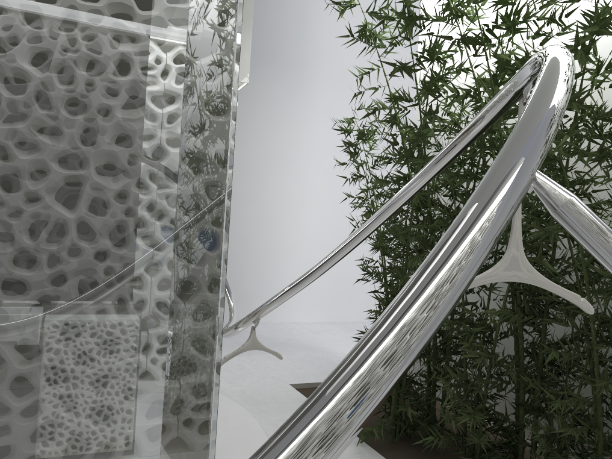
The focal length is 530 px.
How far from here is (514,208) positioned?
26.8 inches

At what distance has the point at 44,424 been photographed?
1.28 m

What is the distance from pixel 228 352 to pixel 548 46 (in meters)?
5.90

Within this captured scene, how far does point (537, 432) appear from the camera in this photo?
3190mm

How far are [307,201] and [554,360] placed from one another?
234 inches

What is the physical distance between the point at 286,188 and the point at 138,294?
762cm

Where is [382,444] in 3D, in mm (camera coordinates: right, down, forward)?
(563, 1579, 3930)

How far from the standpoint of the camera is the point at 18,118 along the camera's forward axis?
49.1 inches

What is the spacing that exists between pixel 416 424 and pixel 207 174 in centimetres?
334

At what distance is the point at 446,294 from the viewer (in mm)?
589

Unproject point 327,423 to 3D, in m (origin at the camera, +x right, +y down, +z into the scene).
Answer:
(0.02, 0.18, 0.50)

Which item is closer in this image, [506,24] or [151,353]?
[151,353]

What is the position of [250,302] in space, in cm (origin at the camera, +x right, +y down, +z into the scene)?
(-90, 119, 872)

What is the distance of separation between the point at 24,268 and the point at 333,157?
8.20 meters

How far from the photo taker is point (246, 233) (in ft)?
28.5

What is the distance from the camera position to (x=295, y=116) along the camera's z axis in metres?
8.98

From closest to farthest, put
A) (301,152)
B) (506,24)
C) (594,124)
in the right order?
(594,124) < (506,24) < (301,152)

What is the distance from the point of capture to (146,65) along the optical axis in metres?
1.36

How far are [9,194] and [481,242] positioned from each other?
1.09 meters

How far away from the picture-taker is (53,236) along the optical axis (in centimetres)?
128

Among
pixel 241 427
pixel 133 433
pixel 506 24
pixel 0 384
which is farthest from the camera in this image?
pixel 241 427

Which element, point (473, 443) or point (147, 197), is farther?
point (473, 443)

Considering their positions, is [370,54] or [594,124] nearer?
[594,124]
